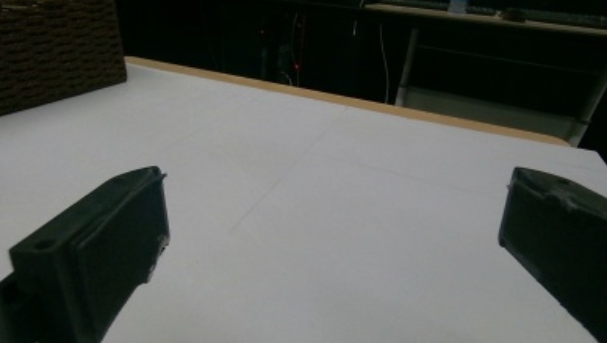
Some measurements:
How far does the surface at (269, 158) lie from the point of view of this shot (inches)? about 12 inches
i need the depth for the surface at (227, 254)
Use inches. about 8 inches
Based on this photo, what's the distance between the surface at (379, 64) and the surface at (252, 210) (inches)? about 62 inches
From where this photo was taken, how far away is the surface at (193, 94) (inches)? about 18 inches
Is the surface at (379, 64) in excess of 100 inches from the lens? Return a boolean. false
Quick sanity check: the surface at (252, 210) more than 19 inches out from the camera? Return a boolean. false
